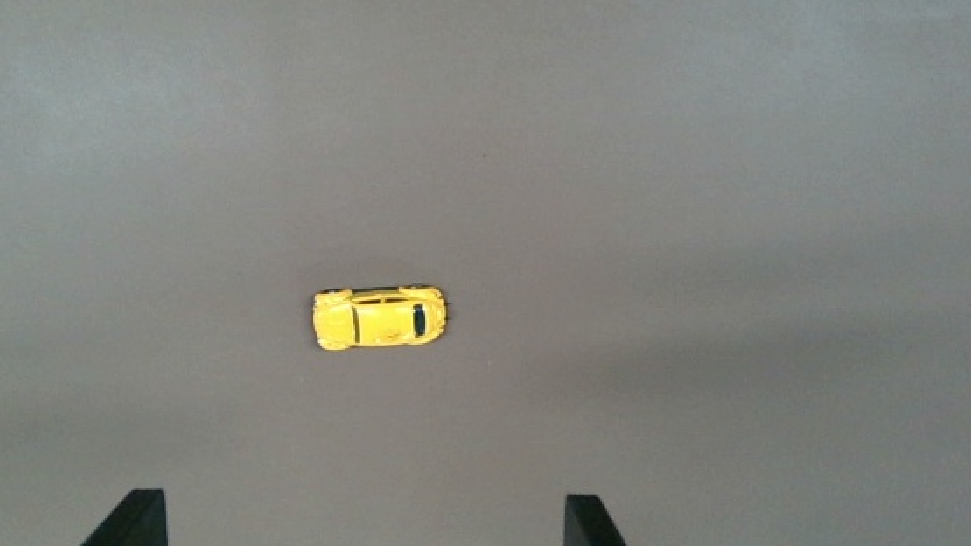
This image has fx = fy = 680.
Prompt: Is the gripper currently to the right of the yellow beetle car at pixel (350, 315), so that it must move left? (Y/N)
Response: Y

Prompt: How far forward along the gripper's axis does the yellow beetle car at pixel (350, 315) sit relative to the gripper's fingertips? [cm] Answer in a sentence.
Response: Along the tool axis, the yellow beetle car at pixel (350, 315) sits beyond the tool tip by 36.3 centimeters.

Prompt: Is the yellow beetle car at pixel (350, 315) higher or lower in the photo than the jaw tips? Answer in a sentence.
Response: In the photo, the yellow beetle car at pixel (350, 315) appears higher than the jaw tips.

